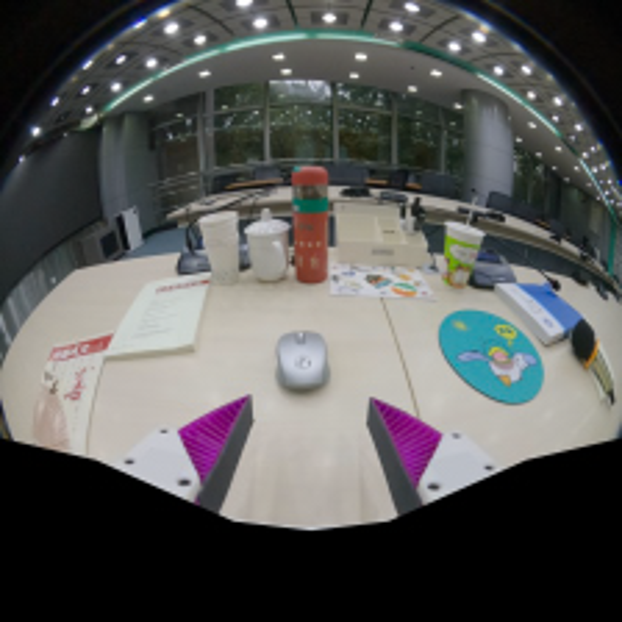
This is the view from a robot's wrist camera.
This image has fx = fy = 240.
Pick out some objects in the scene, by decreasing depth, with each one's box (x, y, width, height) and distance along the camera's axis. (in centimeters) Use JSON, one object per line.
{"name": "beige box", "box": [333, 203, 97, 64], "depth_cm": 56.4}
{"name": "sticker sheet", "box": [330, 264, 103, 36], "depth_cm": 49.7}
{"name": "white paper cup", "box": [205, 236, 34, 50], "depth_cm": 45.2}
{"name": "white lidded mug", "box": [244, 208, 48, 72], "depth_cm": 41.9}
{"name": "white paper cup", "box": [442, 222, 44, 67], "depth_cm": 39.1}
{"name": "red thermos bottle", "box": [292, 167, 36, 116], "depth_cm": 37.8}
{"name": "white paper booklet", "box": [106, 275, 105, 83], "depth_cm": 37.1}
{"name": "teal round mouse pad", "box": [439, 311, 105, 94], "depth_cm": 30.1}
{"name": "silver computer mouse", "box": [278, 330, 50, 62], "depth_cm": 27.8}

